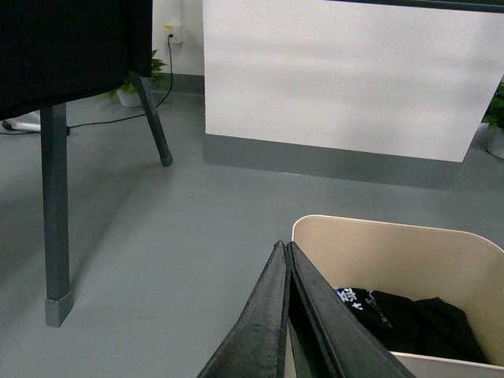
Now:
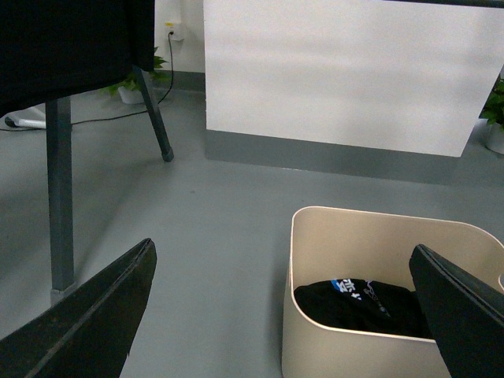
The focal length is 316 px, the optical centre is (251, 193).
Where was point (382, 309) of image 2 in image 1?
[384, 320]
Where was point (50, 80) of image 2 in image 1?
[43, 87]
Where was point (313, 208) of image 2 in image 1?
[314, 216]
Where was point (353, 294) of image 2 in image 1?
[354, 303]
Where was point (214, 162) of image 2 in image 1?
[213, 167]
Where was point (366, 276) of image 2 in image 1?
[368, 286]
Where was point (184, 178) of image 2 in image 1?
[183, 183]
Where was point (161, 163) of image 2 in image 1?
[160, 167]
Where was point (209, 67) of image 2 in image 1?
[208, 71]
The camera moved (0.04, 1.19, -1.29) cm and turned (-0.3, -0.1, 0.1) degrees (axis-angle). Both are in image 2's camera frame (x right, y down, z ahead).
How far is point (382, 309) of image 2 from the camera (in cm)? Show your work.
Same point in image 1: (384, 320)
Lens distortion: small
With the camera's turn undone = (384, 320) rotated by (0.3, 0.1, -0.1) degrees = (385, 318)
Disparity in y = 318 - 309 = 9 px, too small to triangulate
Depth by eye ≈ 60.4 cm
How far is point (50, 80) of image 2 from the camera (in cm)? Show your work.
Same point in image 1: (43, 87)
Lens distortion: small
With the camera's turn undone = (43, 87) rotated by (0.3, 0.1, -0.1) degrees = (43, 86)
Disparity in x = 43 - 50 = -7 px, too small to triangulate
Depth by eye ≈ 41.8 cm
